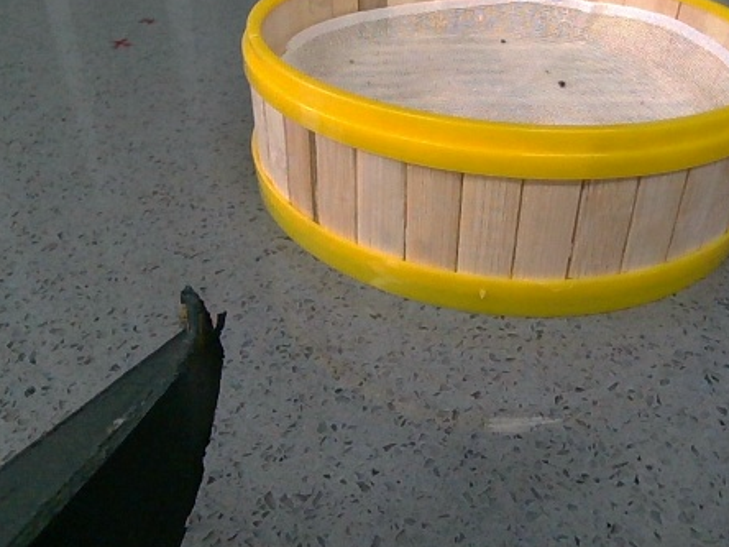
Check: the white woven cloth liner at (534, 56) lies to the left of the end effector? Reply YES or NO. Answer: NO
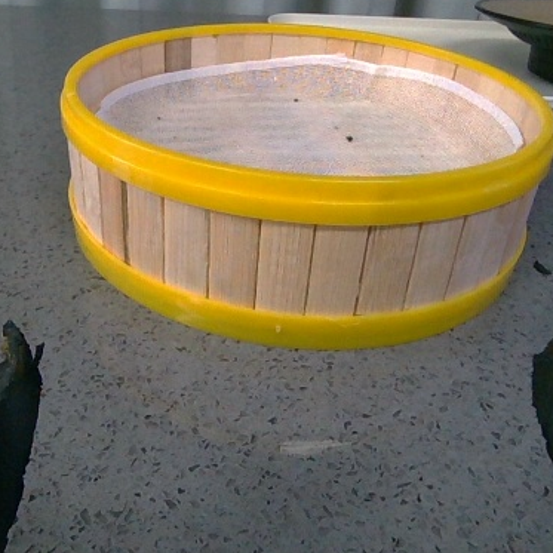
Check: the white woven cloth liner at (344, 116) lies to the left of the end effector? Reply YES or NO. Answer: NO
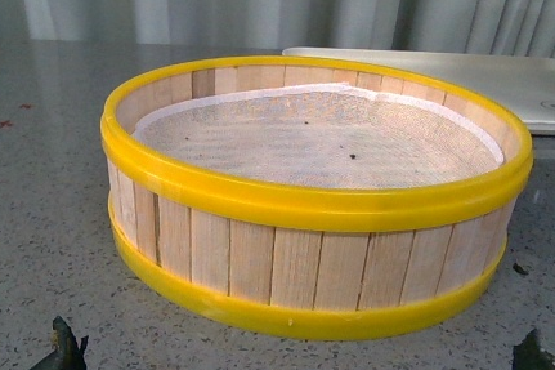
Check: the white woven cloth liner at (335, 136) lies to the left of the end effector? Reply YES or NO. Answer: NO
